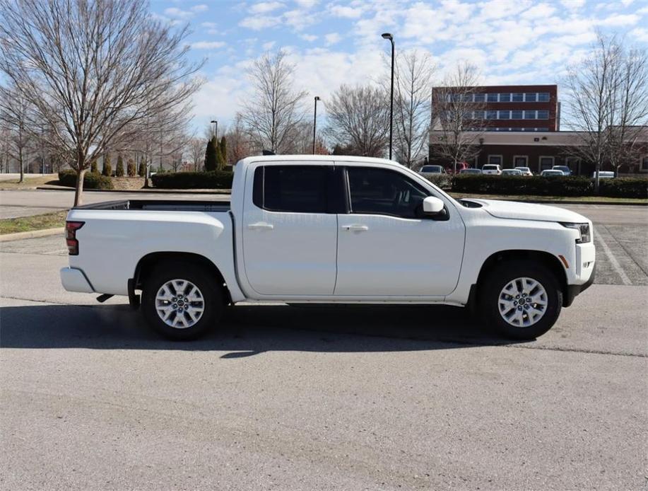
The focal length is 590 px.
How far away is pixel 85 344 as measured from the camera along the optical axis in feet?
19.5

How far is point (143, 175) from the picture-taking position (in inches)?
2045

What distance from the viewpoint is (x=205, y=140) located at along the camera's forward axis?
71188mm

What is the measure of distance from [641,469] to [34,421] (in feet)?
12.8

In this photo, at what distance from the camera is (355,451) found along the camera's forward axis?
3.66 m

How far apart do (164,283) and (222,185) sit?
3600cm

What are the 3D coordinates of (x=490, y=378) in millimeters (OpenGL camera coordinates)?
(1379, -1106, -4930)

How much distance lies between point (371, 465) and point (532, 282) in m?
3.12

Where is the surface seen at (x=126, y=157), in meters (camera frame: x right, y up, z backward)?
(-6.58, 2.94, -19.83)

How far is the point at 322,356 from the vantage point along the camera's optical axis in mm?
5527

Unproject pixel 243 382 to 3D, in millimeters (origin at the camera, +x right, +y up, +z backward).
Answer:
(-658, -1116, -4848)

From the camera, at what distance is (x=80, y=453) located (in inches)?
143

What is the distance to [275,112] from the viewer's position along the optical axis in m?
35.8

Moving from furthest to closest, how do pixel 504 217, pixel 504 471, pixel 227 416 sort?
pixel 504 217 > pixel 227 416 > pixel 504 471

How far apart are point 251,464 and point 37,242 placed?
12061mm

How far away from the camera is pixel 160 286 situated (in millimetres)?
5902

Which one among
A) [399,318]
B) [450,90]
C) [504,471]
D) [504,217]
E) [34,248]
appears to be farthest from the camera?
[450,90]

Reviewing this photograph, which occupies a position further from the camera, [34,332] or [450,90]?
[450,90]

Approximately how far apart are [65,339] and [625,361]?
545cm

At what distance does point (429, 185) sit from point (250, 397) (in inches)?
109

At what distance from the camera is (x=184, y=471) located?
342cm

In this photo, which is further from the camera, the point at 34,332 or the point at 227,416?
the point at 34,332

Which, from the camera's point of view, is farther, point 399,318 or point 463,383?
point 399,318
